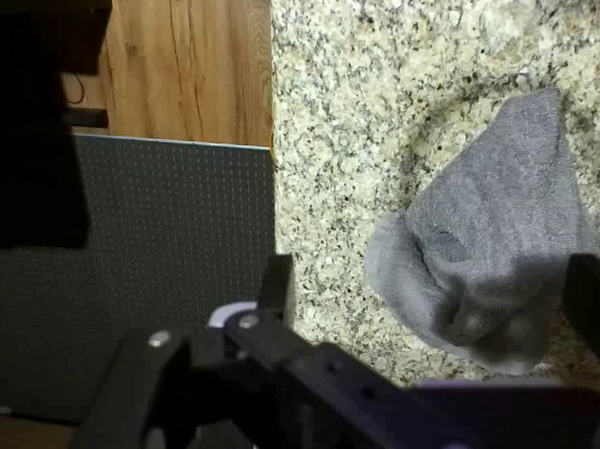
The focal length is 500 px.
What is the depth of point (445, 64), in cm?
48.8
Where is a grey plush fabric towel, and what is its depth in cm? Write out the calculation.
Location: (468, 253)
Edges: (415, 332), (575, 181)
Apparent size = √((575 − 415)² + (332 − 181)²) = 220 px
Actual size ≈ 18.6 cm
Distance from the camera = focal length × actual size ÷ apparent size = 500 × 18.6 ÷ 220 = 42.3 cm
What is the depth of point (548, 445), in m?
0.083
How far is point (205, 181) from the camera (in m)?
1.567
